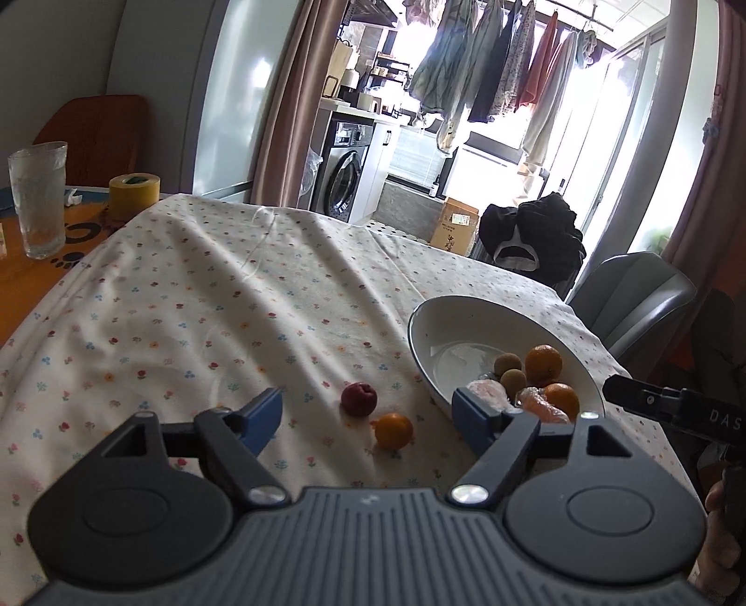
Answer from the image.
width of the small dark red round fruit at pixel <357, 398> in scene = 0.026m
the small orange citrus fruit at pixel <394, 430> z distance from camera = 0.217m
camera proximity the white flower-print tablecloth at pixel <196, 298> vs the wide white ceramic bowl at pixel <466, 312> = The white flower-print tablecloth
